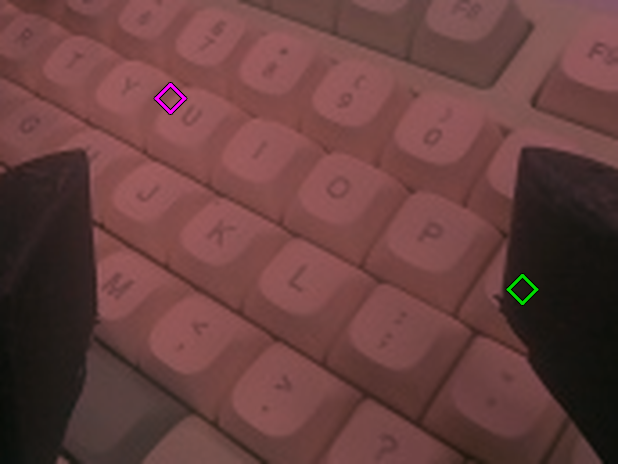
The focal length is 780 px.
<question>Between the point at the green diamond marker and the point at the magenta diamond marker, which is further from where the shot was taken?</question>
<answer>The point at the magenta diamond marker</answer>
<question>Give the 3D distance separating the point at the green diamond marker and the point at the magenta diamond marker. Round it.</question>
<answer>About 4 inches</answer>
